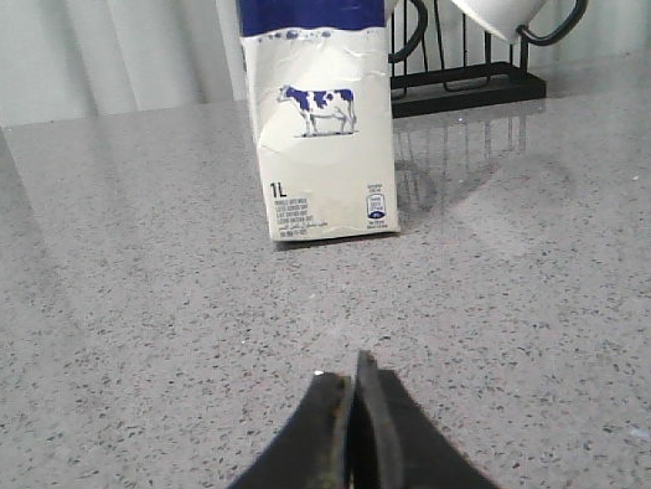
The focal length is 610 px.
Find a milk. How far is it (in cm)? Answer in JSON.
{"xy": [319, 137], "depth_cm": 31.5}
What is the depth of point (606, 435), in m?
0.194
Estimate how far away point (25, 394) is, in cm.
25.1
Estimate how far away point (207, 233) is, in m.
0.381
